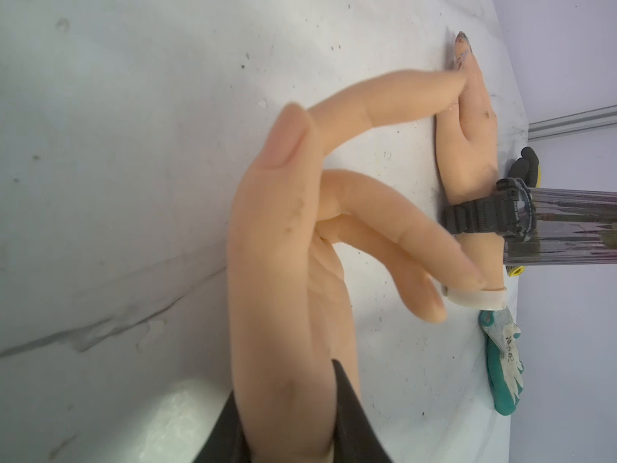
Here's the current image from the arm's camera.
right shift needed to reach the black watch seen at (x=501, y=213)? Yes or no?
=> yes
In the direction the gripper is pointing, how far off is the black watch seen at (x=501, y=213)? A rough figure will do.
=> 138 millimetres
